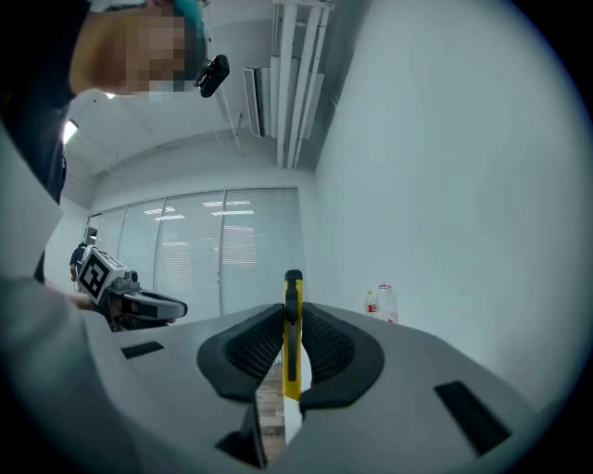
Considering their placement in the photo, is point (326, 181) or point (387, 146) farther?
point (326, 181)

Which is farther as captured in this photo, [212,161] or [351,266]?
[212,161]

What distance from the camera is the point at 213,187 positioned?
1991 mm

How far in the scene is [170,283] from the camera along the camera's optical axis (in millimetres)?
1560

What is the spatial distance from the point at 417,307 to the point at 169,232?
112.45 inches

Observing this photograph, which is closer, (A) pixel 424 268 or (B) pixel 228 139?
(A) pixel 424 268

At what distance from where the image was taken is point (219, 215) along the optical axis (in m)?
1.902

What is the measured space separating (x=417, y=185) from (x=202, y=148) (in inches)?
129.67

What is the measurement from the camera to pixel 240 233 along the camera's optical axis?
1.867m

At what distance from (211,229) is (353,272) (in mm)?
1887

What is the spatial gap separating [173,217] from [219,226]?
0.877m

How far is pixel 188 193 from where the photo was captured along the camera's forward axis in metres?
1.918

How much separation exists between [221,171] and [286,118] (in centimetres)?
136.5

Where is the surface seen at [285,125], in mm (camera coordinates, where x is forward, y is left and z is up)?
(1480, 129, 1358)

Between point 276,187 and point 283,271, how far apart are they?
1.258m

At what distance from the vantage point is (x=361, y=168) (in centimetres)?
89.8

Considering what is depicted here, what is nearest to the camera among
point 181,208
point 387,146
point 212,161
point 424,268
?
point 424,268

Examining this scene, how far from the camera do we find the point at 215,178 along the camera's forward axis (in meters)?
2.037

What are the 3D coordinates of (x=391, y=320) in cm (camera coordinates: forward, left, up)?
(57.9, -49.6, -45.0)

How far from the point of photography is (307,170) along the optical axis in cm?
222.2

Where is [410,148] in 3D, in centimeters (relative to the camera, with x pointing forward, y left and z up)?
(47.4, -51.9, 39.3)

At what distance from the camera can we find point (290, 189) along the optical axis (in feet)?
6.963

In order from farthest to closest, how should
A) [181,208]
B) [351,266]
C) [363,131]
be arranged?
1. [181,208]
2. [351,266]
3. [363,131]
